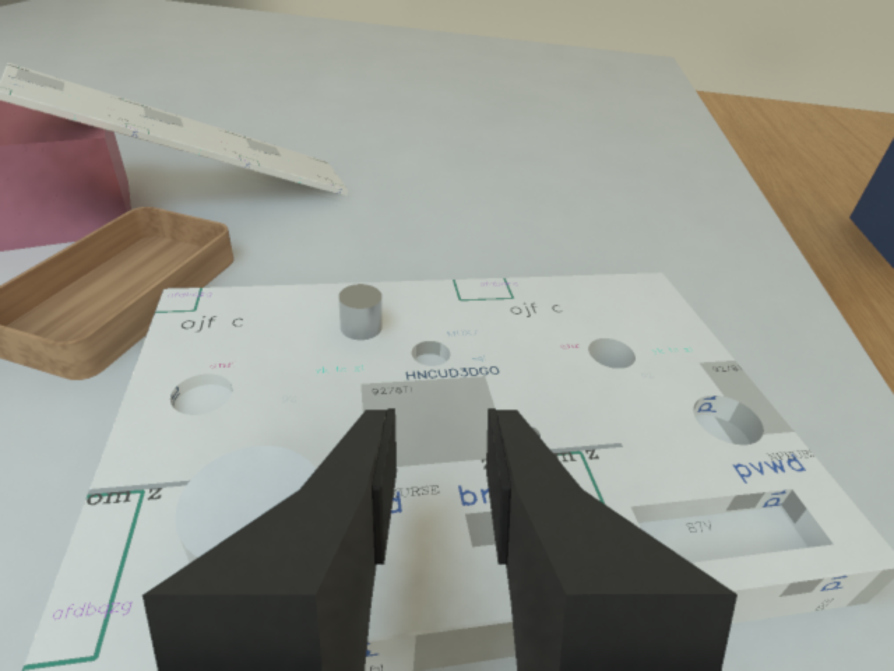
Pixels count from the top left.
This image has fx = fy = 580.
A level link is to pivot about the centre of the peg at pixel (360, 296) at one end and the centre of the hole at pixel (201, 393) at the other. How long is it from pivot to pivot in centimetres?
6cm.

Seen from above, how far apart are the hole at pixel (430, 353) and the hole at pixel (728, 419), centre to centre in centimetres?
10cm.

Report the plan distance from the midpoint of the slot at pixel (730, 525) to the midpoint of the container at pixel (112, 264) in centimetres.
24cm.

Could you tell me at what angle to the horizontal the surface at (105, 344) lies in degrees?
90°.

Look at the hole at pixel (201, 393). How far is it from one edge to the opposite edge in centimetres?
2cm.

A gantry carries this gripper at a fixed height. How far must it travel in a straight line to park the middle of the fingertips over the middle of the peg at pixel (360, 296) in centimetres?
8cm.

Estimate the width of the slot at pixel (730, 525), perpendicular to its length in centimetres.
2cm.

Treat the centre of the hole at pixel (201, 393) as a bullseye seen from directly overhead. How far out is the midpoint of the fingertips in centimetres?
8cm.

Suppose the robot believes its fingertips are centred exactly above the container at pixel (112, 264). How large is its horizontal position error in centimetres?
18cm.

